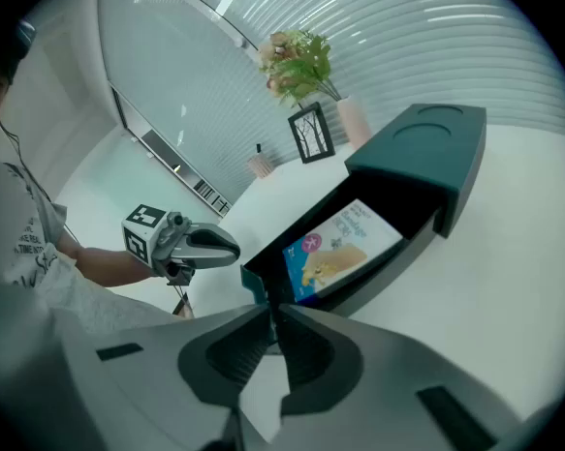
I need to know which of pixel <164, 298> and pixel <254, 135> is farther from the camera.
pixel <164, 298>
Which is farther from the spot the photo was taken from, pixel <206, 181> or pixel <194, 264>?
pixel <206, 181>
closer to camera: pixel <290, 319> or pixel <176, 196>?
pixel <290, 319>
